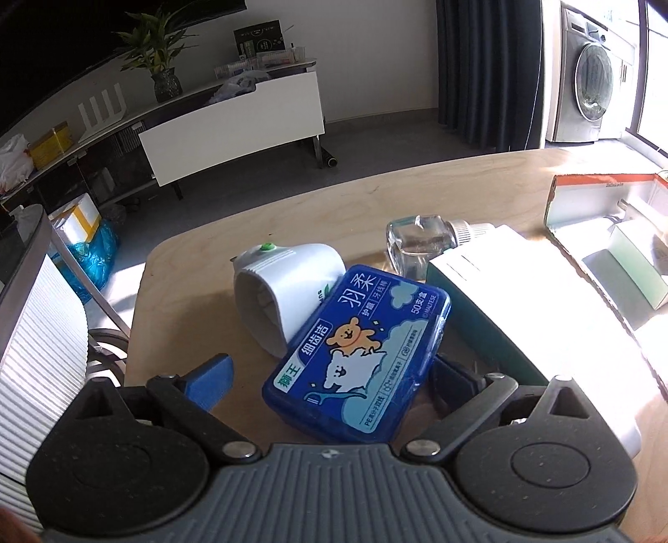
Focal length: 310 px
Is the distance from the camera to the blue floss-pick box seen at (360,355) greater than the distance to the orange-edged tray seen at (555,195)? No
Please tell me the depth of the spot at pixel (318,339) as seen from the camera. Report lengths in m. 0.137 m
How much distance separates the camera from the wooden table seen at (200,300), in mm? 211 mm
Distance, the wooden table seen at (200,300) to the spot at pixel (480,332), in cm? 18.3 cm
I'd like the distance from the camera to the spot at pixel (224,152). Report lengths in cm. 90.7 cm
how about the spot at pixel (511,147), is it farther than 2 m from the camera No
